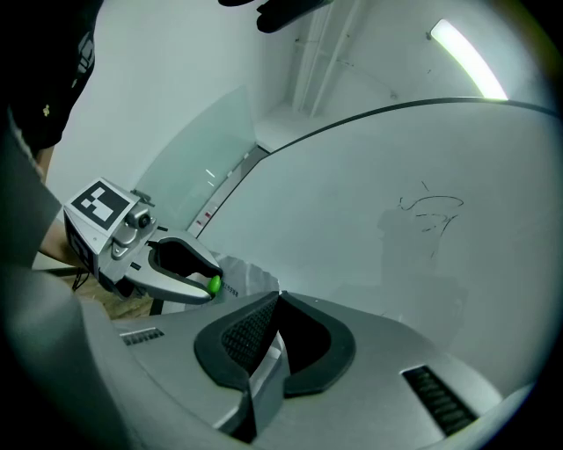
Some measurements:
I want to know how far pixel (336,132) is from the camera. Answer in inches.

Roughly 10.3 inches.

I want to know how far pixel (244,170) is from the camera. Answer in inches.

Roughly 76.3 inches.

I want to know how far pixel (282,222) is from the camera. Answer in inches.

Roughly 7.2 inches.

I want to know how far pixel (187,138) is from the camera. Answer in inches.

Roughly 37.6 inches.

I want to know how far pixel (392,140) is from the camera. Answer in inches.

Roughly 5.1 inches.

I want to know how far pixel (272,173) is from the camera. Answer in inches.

Roughly 14.9 inches.

